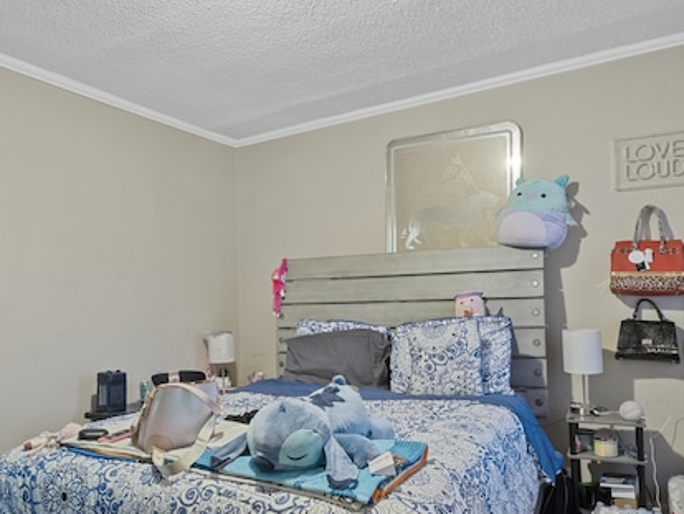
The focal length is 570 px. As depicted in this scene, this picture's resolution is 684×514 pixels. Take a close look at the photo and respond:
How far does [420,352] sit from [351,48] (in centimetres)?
167

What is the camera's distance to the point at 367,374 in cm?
314

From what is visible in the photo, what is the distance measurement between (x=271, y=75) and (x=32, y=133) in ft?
4.62

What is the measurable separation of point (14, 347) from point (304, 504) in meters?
2.26

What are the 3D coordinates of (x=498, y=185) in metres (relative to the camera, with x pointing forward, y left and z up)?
(3.60, -0.95, 0.43)

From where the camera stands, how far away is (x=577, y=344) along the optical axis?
2.94 meters

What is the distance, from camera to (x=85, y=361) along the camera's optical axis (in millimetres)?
3277

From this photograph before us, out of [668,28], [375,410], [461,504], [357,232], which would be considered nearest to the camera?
[461,504]

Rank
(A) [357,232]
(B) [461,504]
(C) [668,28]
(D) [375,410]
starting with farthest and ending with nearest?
(A) [357,232]
(C) [668,28]
(D) [375,410]
(B) [461,504]

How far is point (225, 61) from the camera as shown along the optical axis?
3.21m

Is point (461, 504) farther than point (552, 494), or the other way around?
point (552, 494)

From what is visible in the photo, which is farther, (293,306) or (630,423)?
(293,306)

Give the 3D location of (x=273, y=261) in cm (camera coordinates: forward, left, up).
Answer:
(441, 54, -4)

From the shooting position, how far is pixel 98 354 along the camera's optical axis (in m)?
3.36

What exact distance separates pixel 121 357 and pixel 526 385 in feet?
8.02

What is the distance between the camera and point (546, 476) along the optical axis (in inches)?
101

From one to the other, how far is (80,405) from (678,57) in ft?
12.6

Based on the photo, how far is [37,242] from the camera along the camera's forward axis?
3.09 metres

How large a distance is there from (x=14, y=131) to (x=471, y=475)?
2.90 meters

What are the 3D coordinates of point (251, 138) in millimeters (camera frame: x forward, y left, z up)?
(4567, 730, 947)

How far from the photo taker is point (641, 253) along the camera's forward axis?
10.0ft

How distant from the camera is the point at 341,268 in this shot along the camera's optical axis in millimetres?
3907

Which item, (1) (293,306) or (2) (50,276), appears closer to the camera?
(2) (50,276)
